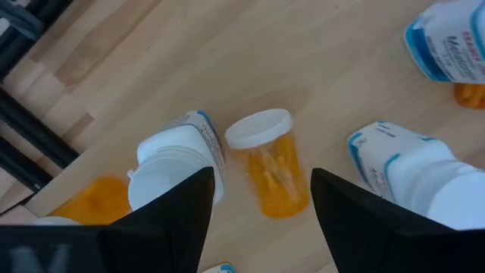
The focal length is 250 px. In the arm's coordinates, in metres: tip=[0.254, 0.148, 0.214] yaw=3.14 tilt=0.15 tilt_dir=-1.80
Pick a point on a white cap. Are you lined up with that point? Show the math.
White cap: at (258, 129)
Where the gripper would land: (258, 156)
Gap right in the image ≈ 0.000 m
Gap up in the image ≈ 0.016 m
Image right, in the arm's axes = (cos(yaw), sin(yaw)) = (cos(3.14), sin(3.14)) = (-1.000, 0.002)
Image up, in the arm's axes = (-sin(yaw), cos(yaw)) = (-0.002, -1.000)
Move = gap right × image right + gap up × image up = 0.000 × (-1.000, 0.002) + 0.016 × (-0.002, -1.000) = (0.000, -0.016) m
Target = tip + move = (0.254, 0.148) + (0.000, -0.016) = (0.254, 0.132) m
Length of the move = √(0.000² + (-0.016)²) = 0.016 m
Lined up (within 0.02 m)? 0.016 < 0.02, so yes
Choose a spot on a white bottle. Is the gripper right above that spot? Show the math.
White bottle: at (413, 173)
Where the gripper would land: (258, 156)
Gap right in the image ≈ 0.083 m
Gap up in the image ≈ -0.005 m
Image right, in the arm's axes = (cos(yaw), sin(yaw)) = (cos(3.14), sin(3.14)) = (-1.000, 0.002)
Image up, in the arm's axes = (-sin(yaw), cos(yaw)) = (-0.002, -1.000)
Move = gap right × image right + gap up × image up = 0.083 × (-1.000, 0.002) + (-0.005) × (-0.002, -1.000) = (-0.083, 0.005) m
Target = tip + move = (0.254, 0.148) + (-0.083, 0.005) = (0.171, 0.153) m
Length of the move = √((-0.083)² + 0.005²) = 0.083 m
Lined up (within 0.02 m)? 0.083 ≥ 0.02, so no
